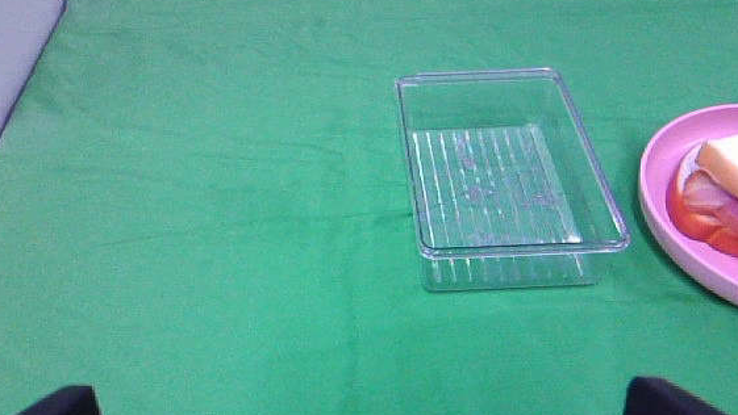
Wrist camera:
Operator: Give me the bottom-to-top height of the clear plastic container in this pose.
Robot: 0.044 m
